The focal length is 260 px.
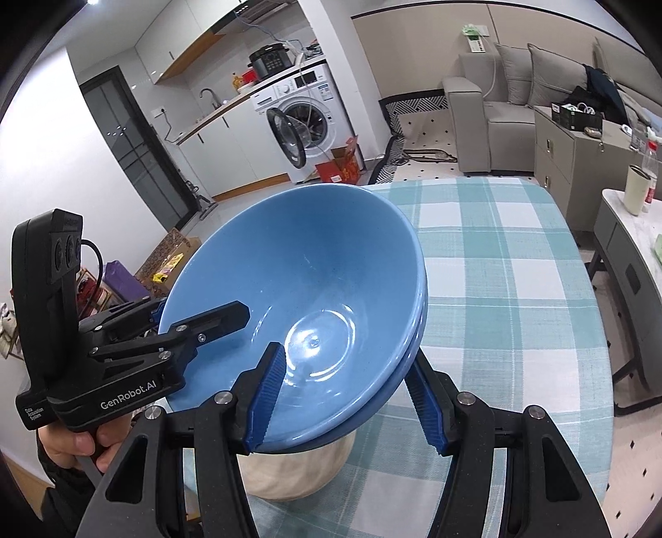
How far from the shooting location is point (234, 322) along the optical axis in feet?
0.51

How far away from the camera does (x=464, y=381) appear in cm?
24.0

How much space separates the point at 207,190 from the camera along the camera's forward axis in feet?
7.89

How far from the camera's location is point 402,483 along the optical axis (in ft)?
0.63

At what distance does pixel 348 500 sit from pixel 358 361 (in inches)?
7.03

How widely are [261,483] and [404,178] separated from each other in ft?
5.21

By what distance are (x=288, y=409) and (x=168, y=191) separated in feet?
9.15

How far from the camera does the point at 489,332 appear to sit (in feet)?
0.87

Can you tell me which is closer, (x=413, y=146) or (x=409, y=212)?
(x=409, y=212)

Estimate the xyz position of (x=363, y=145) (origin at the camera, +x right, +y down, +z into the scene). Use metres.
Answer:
(0.134, -0.969, 1.548)

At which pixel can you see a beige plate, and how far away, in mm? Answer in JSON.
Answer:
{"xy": [298, 472], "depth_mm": 216}

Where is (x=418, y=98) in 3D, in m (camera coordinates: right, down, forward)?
(0.585, -1.468, 1.518)

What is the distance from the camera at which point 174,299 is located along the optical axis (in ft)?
0.50

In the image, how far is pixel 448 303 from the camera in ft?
1.02

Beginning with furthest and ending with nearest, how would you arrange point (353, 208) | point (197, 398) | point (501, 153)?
point (501, 153)
point (353, 208)
point (197, 398)

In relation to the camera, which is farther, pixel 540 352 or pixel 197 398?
pixel 540 352

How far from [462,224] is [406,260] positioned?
0.33m

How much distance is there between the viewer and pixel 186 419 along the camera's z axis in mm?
66
